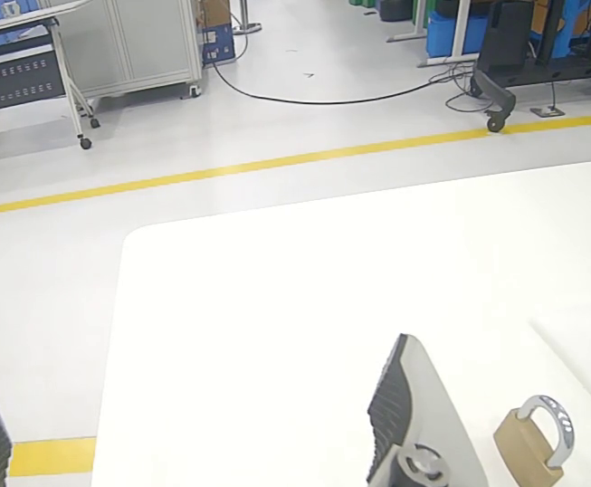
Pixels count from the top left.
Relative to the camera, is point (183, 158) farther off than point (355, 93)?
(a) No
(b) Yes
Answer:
a
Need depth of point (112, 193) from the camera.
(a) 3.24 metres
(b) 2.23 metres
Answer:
b
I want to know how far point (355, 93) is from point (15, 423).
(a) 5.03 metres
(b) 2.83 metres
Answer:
b
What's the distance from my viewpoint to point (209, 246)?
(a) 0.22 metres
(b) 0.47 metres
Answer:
b
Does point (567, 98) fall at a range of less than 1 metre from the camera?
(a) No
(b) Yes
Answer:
a
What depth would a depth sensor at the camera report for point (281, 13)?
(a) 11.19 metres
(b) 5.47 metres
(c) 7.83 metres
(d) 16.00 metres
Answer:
b
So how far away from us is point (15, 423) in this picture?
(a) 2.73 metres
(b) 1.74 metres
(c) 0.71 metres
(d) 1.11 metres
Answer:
d
